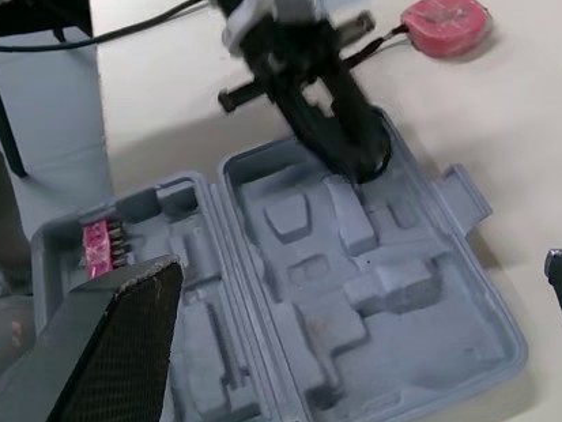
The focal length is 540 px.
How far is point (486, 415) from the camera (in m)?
0.261
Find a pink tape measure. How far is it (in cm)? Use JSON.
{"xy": [447, 17], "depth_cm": 40.4}
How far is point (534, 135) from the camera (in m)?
0.352
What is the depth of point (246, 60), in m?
0.304
